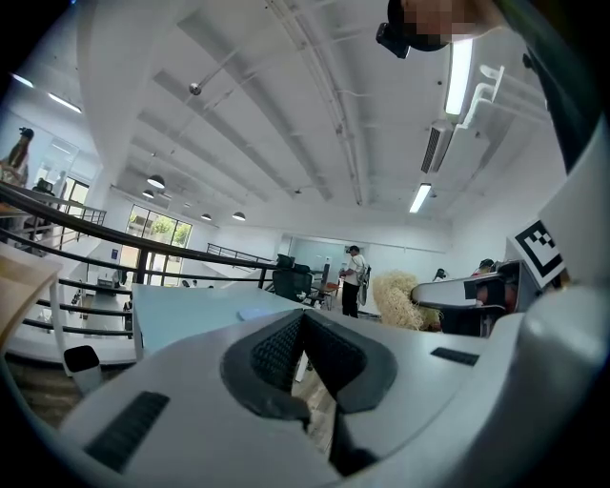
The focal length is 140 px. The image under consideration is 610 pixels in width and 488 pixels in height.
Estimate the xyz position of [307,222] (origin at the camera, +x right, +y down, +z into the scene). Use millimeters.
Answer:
(186, -556, 5169)

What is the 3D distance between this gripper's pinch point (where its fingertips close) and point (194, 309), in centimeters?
83.7

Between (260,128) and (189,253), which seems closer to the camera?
(189,253)

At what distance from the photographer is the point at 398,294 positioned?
0.163 metres

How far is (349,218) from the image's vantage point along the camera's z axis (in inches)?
184.23

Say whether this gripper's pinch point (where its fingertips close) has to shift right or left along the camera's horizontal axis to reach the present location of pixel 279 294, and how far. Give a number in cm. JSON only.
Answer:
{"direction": "left", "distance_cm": 26.5}

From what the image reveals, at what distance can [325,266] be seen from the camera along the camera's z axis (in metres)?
4.673

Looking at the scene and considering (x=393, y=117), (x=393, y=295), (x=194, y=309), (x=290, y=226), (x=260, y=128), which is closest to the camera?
(x=393, y=295)

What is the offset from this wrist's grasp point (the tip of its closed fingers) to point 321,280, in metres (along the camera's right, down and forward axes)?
(0.621, 1.346, 4.367)

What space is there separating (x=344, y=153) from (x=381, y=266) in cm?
335.2

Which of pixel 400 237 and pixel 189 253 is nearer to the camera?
pixel 189 253

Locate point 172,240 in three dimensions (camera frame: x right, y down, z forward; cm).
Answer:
(-583.5, 13.8, 505.9)

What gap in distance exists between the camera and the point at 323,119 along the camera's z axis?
2180mm

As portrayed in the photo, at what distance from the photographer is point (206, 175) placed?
14.795 ft

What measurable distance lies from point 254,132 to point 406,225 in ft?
16.502

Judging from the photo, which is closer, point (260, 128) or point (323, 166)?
point (260, 128)

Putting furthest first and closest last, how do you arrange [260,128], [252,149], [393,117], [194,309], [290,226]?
[290,226], [252,149], [260,128], [393,117], [194,309]

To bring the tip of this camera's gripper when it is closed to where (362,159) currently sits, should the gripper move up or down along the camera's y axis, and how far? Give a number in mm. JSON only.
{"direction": "up", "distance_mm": 1682}

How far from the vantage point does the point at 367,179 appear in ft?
10.915

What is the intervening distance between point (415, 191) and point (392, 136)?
6.403 feet

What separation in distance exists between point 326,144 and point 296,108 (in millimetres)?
1014

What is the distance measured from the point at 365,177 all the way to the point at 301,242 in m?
3.350

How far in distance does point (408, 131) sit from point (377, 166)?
113.5 centimetres

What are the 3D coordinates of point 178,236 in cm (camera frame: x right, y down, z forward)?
(-565.2, -3.4, 530.8)

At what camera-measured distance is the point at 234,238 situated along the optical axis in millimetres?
6230

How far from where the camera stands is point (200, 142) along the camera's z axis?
303.3cm

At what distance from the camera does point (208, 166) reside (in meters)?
3.950
